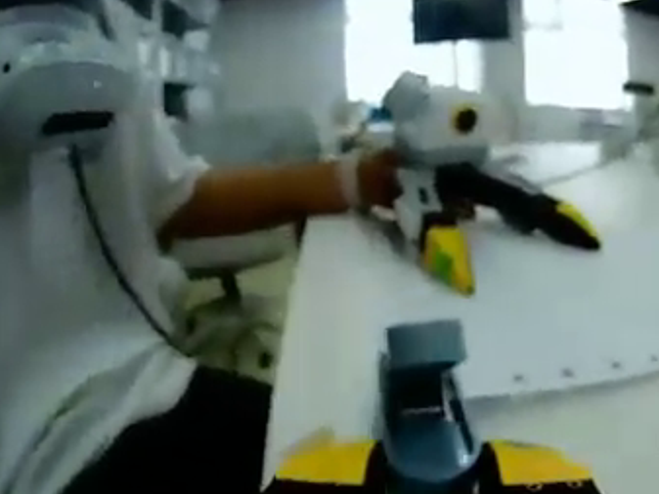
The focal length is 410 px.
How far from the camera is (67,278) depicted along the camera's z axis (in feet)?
1.000

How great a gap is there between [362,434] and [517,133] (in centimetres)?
469.4

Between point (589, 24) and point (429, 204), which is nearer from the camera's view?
point (429, 204)

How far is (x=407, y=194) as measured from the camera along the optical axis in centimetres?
30.0

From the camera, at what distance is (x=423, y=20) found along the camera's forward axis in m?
2.164

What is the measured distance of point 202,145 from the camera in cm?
192.5

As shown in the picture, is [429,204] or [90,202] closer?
[429,204]

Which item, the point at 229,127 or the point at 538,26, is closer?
the point at 229,127

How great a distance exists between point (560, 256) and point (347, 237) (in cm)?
18.2

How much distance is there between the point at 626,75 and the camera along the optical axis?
3902 millimetres

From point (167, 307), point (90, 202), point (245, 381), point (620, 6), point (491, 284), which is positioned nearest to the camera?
point (491, 284)

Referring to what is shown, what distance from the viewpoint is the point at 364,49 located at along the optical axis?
4.268 meters

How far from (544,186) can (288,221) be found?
34.0 cm

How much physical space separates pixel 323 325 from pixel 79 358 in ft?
0.734

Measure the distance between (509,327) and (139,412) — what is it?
29.8cm

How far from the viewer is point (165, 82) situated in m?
2.579

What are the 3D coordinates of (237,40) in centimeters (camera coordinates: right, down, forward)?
(-117.0, -235.7, 433.0)

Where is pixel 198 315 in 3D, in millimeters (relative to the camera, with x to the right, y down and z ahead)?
(-585, 291, 1753)

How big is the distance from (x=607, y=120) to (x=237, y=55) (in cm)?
437.9

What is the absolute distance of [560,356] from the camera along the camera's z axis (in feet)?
0.525

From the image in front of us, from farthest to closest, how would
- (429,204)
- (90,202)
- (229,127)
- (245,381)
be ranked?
1. (229,127)
2. (245,381)
3. (90,202)
4. (429,204)

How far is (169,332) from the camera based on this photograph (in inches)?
17.17

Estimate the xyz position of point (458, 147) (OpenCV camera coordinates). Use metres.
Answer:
(0.103, -0.083, 0.321)
